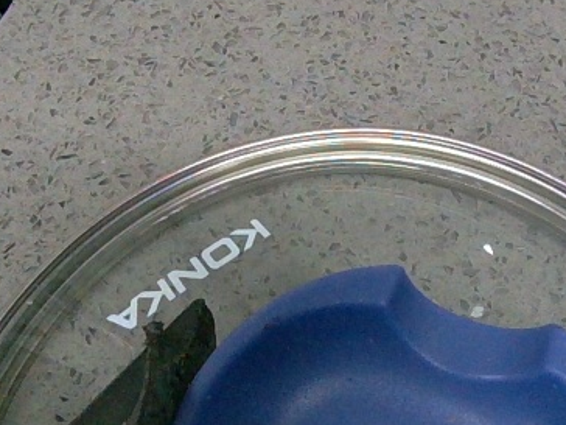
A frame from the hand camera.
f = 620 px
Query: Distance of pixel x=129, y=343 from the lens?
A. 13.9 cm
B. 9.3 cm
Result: A. 13.9 cm
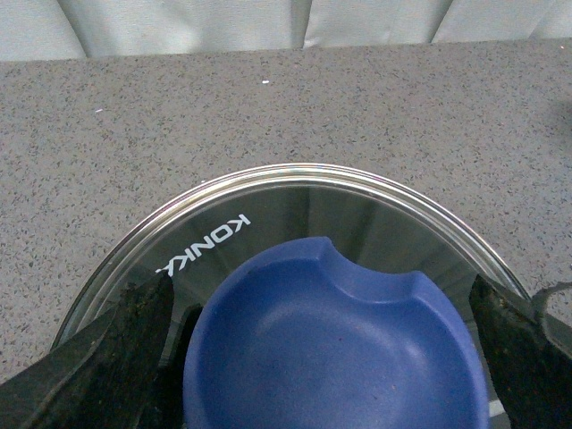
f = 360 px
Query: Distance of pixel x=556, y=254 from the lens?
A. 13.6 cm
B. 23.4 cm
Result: B. 23.4 cm
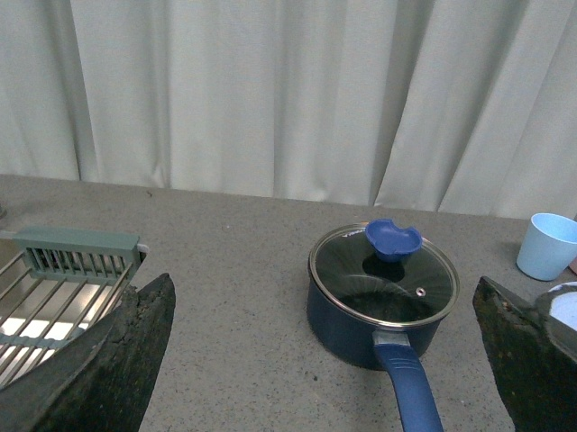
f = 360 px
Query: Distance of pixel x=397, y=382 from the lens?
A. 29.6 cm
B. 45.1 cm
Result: A. 29.6 cm
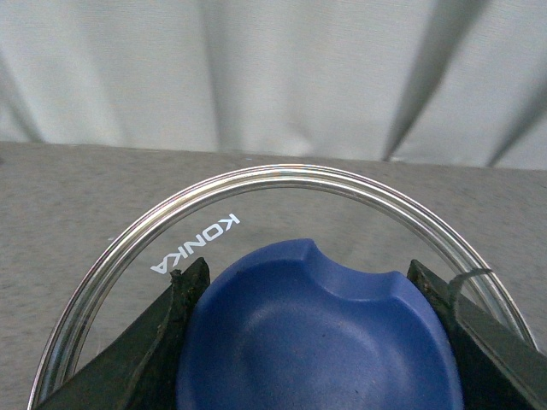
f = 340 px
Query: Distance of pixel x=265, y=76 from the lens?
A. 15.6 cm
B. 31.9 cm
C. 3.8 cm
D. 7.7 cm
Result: B. 31.9 cm
